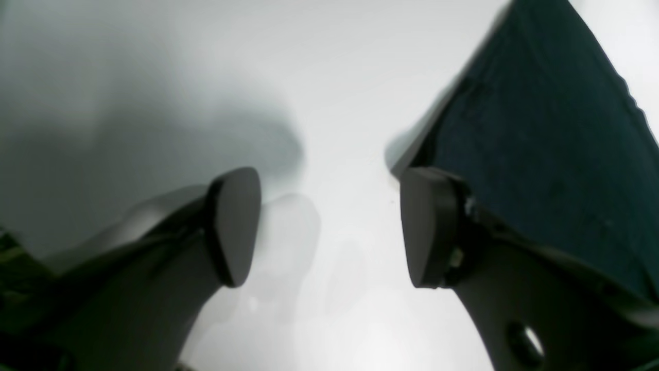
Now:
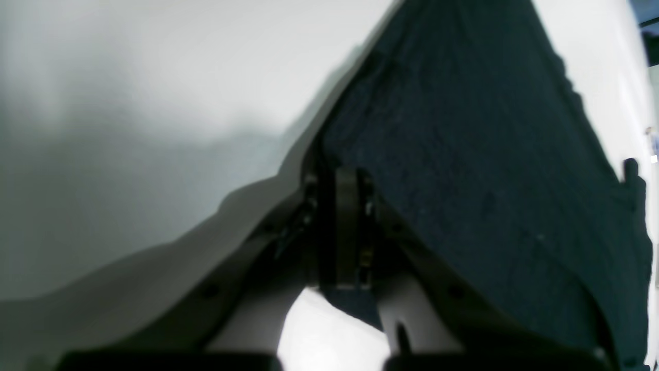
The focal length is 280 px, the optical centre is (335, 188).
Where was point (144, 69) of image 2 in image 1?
[341, 94]
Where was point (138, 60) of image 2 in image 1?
[338, 89]
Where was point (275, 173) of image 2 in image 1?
[404, 151]
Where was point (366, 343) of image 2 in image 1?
hidden
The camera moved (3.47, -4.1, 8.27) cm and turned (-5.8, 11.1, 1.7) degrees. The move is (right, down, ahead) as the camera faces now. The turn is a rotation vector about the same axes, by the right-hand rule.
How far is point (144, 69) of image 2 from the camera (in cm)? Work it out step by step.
In image 1: (341, 94)
Lens distortion: small
With the camera's turn undone = (341, 94) rotated by (5.8, -11.1, -1.7) degrees = (282, 60)
Shift in x = 282 - 144 = 138 px
Pixels from centre = 282 - 335 = -53 px
Depth = (focal length · move right - pixels from centre · move ahead) / shift = (280 · 3.47 - (-53) · 8.27) / 138 = (971.6 - (-438.31)) / 138 = 1409.91 / 138 = 10.2 cm
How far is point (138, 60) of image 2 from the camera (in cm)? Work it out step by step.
In image 1: (338, 89)
Lens distortion: small
With the camera's turn undone = (338, 89) rotated by (5.8, -11.1, -1.7) degrees = (278, 54)
Shift in x = 278 - 138 = 140 px
Pixels from centre = 278 - 335 = -57 px
Depth = (focal length · move right - pixels from centre · move ahead) / shift = (280 · 3.47 - (-57) · 8.27) / 140 = (971.6 - (-471.39)) / 140 = 1442.99 / 140 = 10.3 cm
